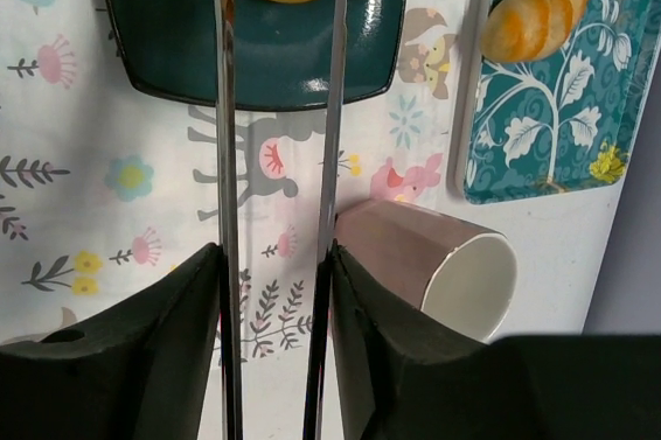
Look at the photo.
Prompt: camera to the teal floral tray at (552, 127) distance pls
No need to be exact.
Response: 438 millimetres

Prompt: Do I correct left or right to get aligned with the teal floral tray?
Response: Right

